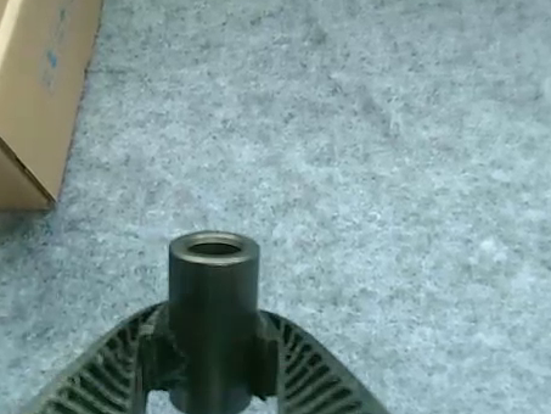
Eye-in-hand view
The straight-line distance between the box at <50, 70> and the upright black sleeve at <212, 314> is 13.9 centimeters.
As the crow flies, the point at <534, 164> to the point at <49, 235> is 17.3 centimeters.
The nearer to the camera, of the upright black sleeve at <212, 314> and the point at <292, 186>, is the upright black sleeve at <212, 314>.
